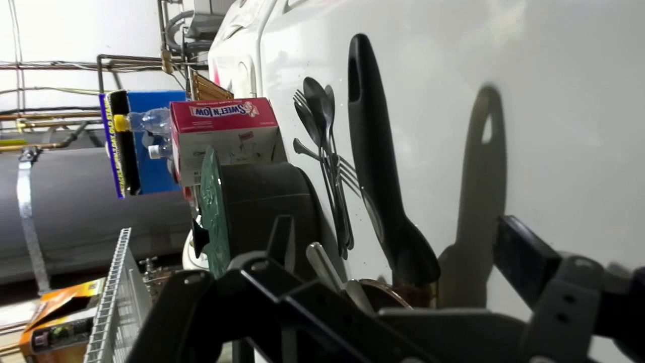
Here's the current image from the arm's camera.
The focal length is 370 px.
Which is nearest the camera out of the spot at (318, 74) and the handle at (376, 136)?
The handle at (376, 136).
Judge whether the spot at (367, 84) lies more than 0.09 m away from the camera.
Yes.
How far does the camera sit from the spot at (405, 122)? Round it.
0.28 m.
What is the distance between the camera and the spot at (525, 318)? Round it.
0.20 m.
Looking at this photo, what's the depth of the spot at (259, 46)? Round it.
0.63 m.
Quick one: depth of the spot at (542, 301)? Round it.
0.09 m.
